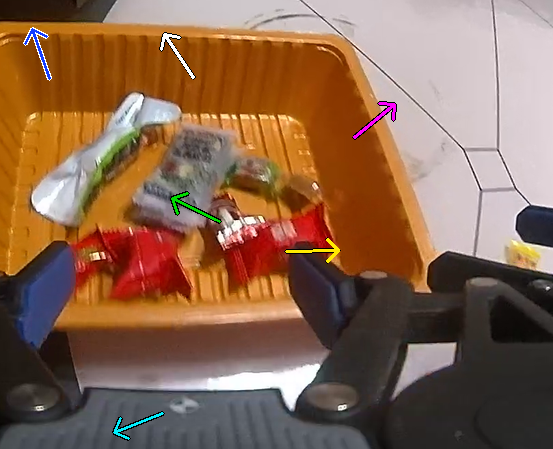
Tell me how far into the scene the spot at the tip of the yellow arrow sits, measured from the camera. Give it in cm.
It's roughly 35.2 cm from the lens.
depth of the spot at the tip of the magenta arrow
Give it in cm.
That's 45.0 cm.
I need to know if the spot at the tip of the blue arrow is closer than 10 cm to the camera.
No
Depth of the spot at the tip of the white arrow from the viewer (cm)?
It's 32.6 cm away.
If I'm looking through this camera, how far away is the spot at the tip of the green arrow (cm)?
30.7 cm or so.
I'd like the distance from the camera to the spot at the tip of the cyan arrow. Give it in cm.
5.7 cm, roughly.
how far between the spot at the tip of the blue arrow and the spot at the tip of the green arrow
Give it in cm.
Roughly 15.3 cm.
